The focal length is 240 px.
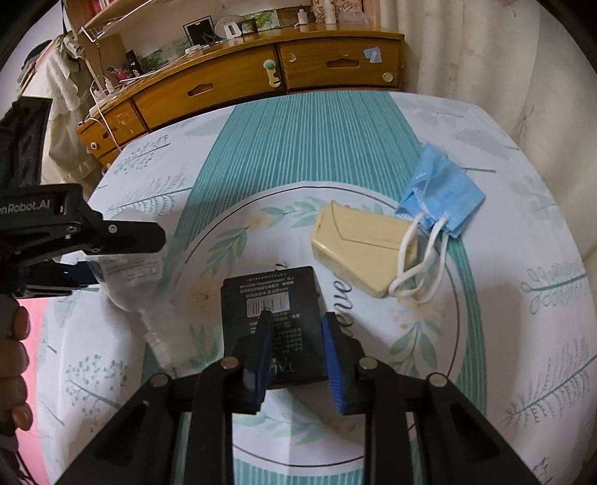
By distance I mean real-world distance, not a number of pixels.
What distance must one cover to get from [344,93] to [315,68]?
0.344 meters

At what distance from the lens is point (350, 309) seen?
5.09 inches

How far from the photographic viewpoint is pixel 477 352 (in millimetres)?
100

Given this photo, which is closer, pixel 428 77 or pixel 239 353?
pixel 239 353

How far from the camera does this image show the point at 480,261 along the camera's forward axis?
0.427 ft

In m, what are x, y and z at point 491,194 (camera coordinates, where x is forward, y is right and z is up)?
(0.160, 0.178, 0.048)

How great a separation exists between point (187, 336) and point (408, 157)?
23.4 centimetres

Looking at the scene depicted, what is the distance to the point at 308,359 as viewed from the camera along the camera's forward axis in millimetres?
108

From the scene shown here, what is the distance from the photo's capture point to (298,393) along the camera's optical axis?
108mm

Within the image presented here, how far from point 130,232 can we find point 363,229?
0.423 feet

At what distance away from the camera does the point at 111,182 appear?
10.81 inches

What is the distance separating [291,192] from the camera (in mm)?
186

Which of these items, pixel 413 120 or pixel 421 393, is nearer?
pixel 421 393

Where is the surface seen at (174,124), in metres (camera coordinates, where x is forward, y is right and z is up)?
(0.325, -0.209, 0.205)

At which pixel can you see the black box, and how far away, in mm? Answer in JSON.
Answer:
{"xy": [278, 319], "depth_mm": 121}

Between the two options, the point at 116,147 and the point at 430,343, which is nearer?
the point at 430,343

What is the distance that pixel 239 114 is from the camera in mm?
289

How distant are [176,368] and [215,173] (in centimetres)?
17.8
